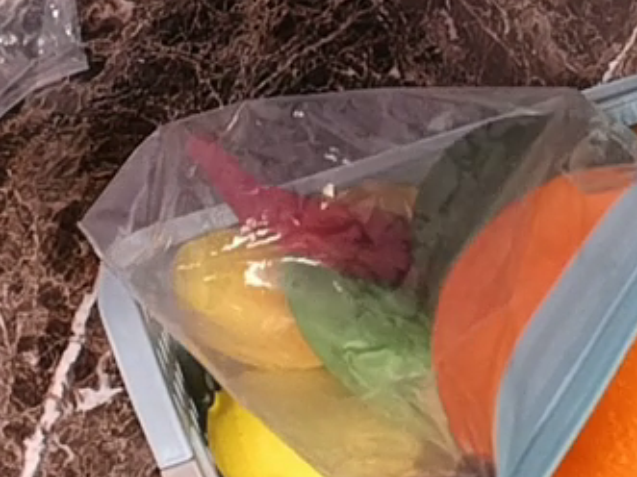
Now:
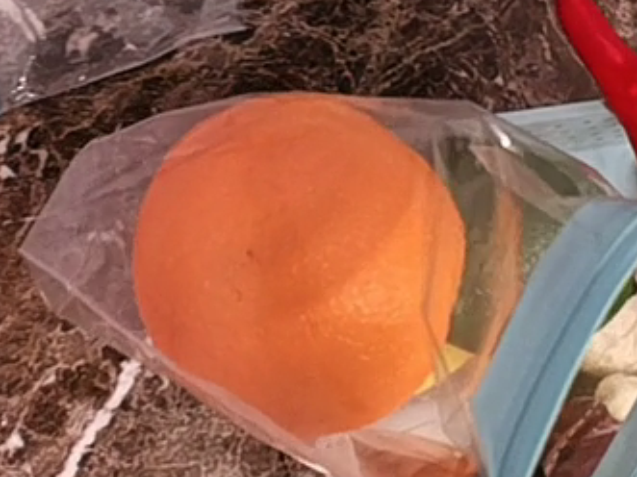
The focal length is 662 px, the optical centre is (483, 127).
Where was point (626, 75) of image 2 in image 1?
moved
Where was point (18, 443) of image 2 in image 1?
out of view
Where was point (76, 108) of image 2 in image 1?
out of view
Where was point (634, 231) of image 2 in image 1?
moved
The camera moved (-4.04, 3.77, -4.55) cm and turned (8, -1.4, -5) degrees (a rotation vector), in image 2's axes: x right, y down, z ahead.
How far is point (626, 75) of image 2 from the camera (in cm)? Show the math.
Match in image 1: it moved, so can't triangulate
Estimated depth ≈ 24.7 cm
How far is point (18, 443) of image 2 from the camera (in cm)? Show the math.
Match in image 1: out of view, so can't triangulate
Estimated depth ≈ 19.5 cm
